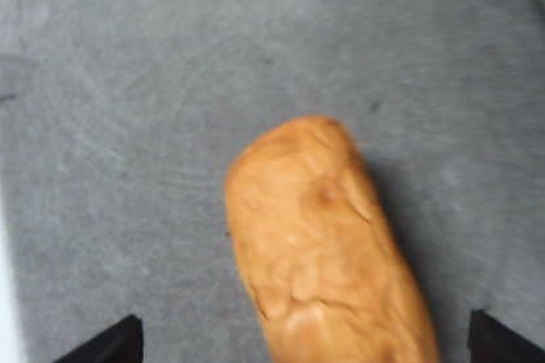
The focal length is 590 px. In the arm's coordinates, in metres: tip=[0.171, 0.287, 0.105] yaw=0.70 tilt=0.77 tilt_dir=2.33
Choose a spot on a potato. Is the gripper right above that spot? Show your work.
Potato: at (326, 273)
Where the gripper would land: (314, 354)
Error right in the picture ≈ 0.003 m
Error up in the picture ≈ 0.019 m
Picture right, in the arm's axes = (cos(yaw), sin(yaw)) = (cos(0.70), sin(0.70)) = (0.765, 0.644)
Picture up, in the arm's axes = (-sin(yaw), cos(yaw)) = (-0.644, 0.765)
Move = error right · picture right + error up · picture up = 0.003 · (0.765, 0.644) + 0.019 · (-0.644, 0.765) = (-0.010, 0.016) m
Target = tip + move = (0.171, 0.287) + (-0.010, 0.016) = (0.161, 0.303) m
Length of the move = √((-0.010)² + 0.016²) = 0.019 m
Lined up (within 0.02 m)? 0.019 < 0.02, so yes
